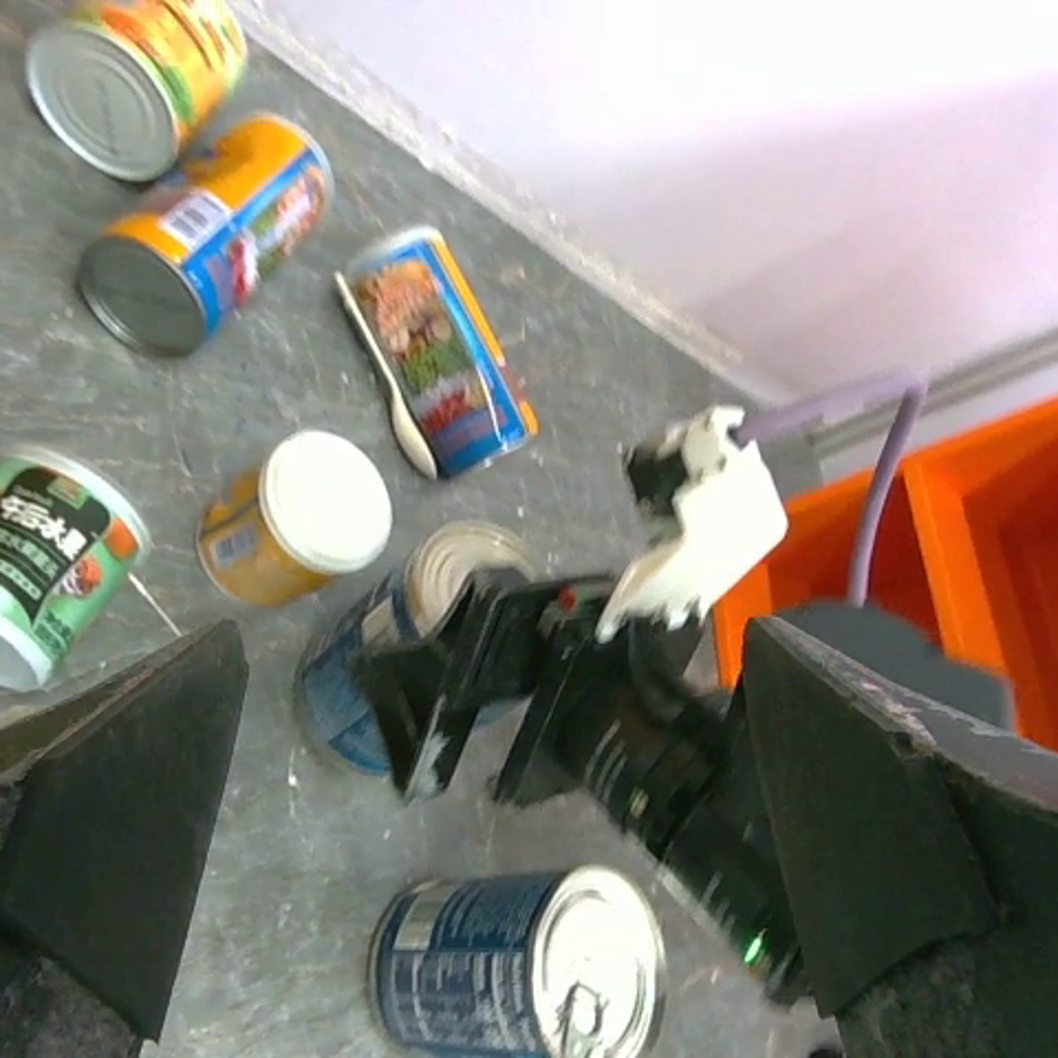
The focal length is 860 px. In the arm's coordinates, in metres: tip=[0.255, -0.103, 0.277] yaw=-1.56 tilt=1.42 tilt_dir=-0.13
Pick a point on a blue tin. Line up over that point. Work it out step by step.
Blue tin: at (413, 296)
Going straight down, the gripper lands at: (1, 825)
Gap right in the image ≈ 0.132 m
Gap up in the image ≈ 0.306 m
Image right, in the arm's axes = (cos(yaw), sin(yaw)) = (cos(-1.56), sin(-1.56)) = (0.011, -1.000)
Image up, in the arm's axes = (-sin(yaw), cos(yaw)) = (1.000, 0.011)
Move = gap right × image right + gap up × image up = 0.132 × (0.011, -1.000) + 0.306 × (1.000, 0.011) = (0.307, -0.129) m
Goal = tip + move = (0.255, -0.103) + (0.307, -0.129) = (0.562, -0.232) m
Length of the move = √(0.307² + (-0.129)²) = 0.333 m
Lined up already (within 0.02 m)? 0.333 ≥ 0.02, so no
